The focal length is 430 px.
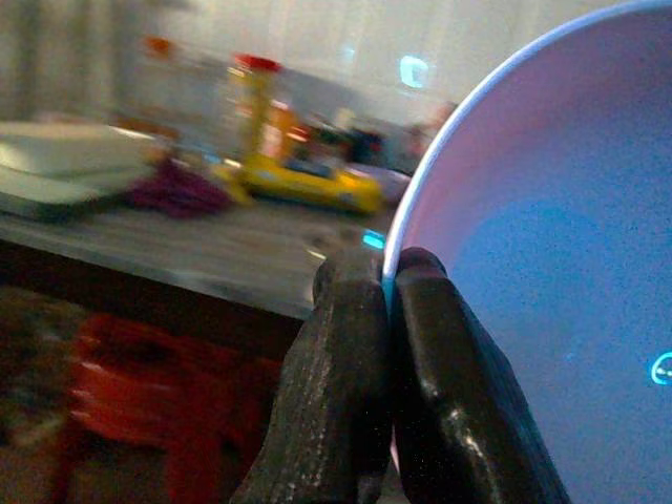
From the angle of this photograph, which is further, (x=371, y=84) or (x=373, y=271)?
(x=371, y=84)

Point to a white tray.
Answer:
(68, 162)

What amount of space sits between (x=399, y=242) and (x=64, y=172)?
1.992 ft

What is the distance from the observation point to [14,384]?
37.86 inches

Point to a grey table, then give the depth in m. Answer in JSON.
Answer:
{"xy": [211, 257], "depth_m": 0.454}

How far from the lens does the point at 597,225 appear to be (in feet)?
0.415

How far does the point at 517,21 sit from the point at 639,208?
963mm

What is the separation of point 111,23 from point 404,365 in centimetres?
122.0

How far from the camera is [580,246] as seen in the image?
5.00 inches

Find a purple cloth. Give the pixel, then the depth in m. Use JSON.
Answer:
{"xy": [180, 189], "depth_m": 0.572}

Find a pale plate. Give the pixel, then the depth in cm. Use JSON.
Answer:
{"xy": [546, 273], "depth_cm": 12.7}

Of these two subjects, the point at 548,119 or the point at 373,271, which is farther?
the point at 548,119

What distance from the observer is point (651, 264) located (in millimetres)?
127

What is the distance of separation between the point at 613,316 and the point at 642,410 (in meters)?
0.030

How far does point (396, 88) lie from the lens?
3.248ft

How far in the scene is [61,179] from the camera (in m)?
0.540

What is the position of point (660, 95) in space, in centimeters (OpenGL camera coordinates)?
(8.6, 3.8, -11.0)

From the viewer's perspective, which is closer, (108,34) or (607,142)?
(607,142)

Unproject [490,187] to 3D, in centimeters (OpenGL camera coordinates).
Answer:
(4.4, 1.5, -11.9)

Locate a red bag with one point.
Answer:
(138, 394)

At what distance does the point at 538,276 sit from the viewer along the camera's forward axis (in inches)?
4.99

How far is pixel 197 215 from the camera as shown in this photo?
1.874 feet
